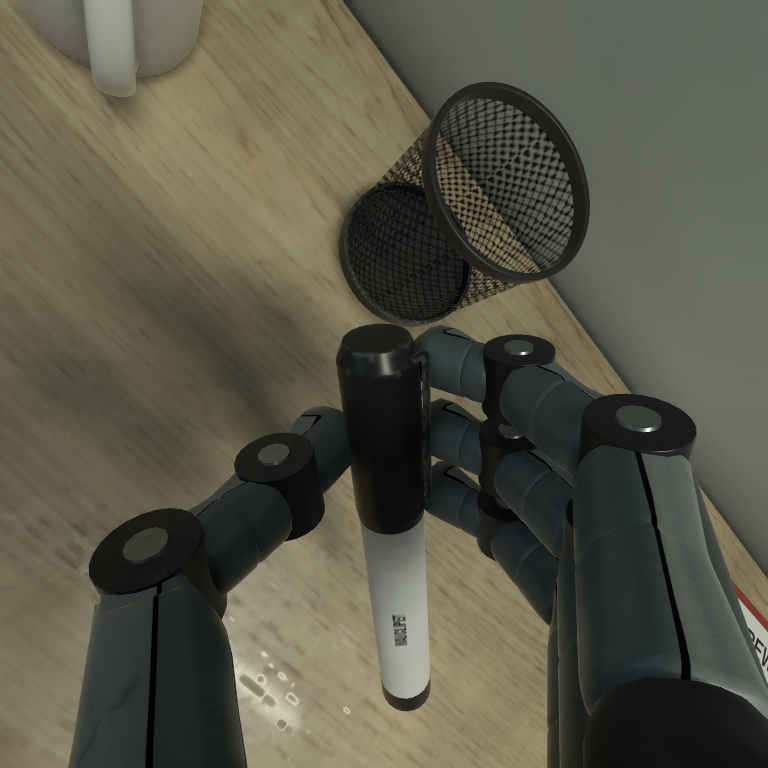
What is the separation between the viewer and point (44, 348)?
0.21 metres

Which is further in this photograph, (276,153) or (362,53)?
(362,53)

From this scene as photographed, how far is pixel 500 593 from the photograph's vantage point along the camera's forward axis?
29.5 cm

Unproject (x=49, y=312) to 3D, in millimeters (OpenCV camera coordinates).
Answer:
(-142, -30, 210)

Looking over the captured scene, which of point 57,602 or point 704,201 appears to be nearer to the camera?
point 57,602

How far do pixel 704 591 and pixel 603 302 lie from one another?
1.001 ft

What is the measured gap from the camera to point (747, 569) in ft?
1.31

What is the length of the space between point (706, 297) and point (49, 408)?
1.082 ft

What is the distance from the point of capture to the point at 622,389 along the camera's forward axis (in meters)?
0.36

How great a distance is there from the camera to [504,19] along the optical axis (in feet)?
0.79

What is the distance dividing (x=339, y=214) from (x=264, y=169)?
44 mm

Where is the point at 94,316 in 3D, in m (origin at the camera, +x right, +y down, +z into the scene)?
(-0.127, -0.030, 0.217)

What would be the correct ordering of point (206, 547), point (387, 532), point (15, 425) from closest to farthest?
point (206, 547) < point (387, 532) < point (15, 425)

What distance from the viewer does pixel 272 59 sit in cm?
26.4

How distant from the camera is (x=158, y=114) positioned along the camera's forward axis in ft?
0.78

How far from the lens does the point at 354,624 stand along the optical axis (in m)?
0.25

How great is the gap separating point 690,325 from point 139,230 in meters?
0.30

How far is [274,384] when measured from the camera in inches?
9.77

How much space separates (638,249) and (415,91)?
0.16 meters

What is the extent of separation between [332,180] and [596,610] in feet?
0.87

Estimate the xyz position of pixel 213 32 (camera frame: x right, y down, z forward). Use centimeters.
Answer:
(-8.7, -17.9, 25.2)

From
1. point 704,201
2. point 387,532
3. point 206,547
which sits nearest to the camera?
point 206,547

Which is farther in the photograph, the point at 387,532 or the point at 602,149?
the point at 602,149
